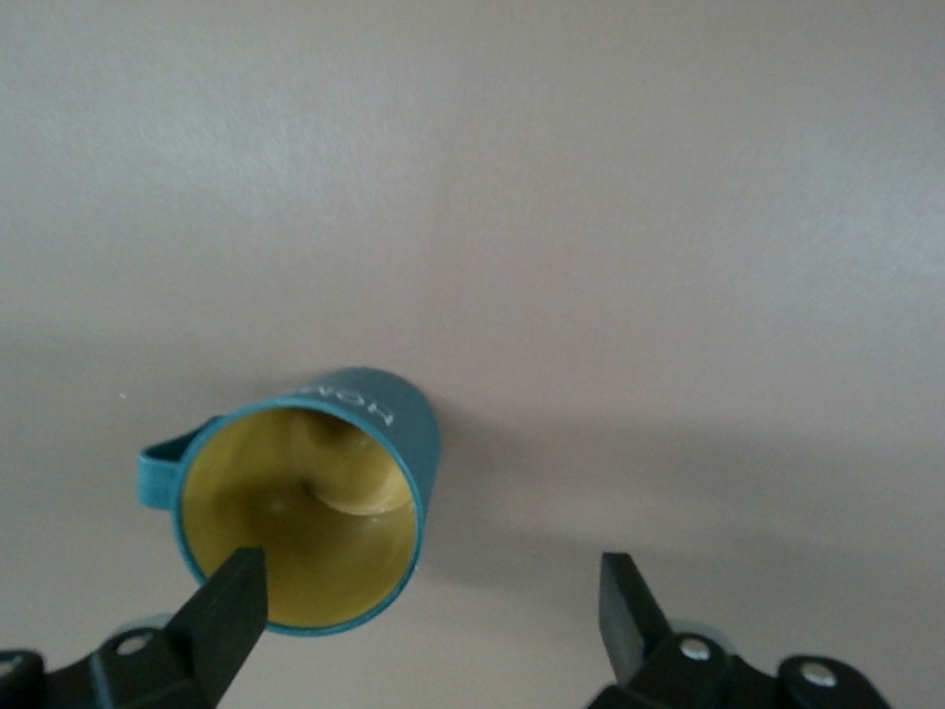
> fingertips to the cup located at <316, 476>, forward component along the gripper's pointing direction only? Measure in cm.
Close to 11.6cm.
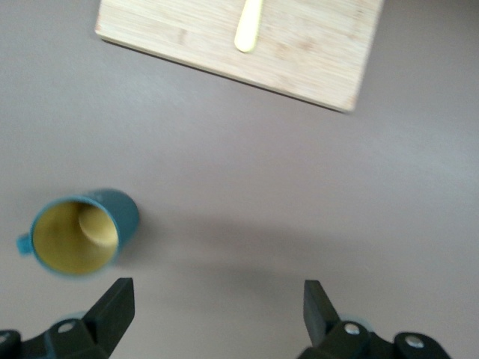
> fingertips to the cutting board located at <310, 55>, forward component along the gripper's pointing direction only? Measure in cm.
Close to 23.2cm.
